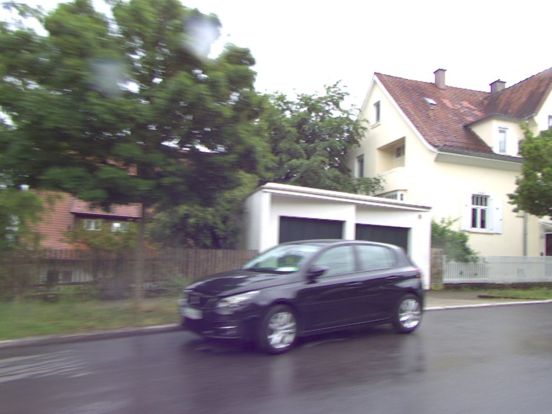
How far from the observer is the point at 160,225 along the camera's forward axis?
46.4 ft

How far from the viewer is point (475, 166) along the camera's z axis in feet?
68.5

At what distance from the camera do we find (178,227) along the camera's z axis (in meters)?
13.9

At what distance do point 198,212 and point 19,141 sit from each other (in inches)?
269

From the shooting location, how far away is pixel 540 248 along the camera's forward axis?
67.9ft

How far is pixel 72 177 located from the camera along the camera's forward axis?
643 cm

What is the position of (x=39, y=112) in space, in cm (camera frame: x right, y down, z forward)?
(-334, -128, 589)

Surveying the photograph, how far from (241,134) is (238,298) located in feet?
11.3

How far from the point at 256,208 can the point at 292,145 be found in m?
11.1

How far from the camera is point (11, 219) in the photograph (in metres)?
9.61

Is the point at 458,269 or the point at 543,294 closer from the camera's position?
the point at 543,294

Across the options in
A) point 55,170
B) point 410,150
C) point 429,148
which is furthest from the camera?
point 410,150

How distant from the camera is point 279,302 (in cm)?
579

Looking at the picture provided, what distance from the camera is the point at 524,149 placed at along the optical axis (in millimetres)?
14919

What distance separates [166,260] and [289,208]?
4.29 metres

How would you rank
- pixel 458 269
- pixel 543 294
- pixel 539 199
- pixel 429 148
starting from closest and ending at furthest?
pixel 543 294 < pixel 539 199 < pixel 458 269 < pixel 429 148

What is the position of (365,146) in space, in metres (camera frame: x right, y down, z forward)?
(5.13, -3.31, 25.68)

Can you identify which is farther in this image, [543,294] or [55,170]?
[543,294]

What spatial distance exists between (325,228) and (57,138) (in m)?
9.58

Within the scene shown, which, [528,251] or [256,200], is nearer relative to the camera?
[256,200]

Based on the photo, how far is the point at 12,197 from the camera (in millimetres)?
9595

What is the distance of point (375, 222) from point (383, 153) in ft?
34.3

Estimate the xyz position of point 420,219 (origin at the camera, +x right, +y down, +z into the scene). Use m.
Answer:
(5.16, 0.43, 15.98)
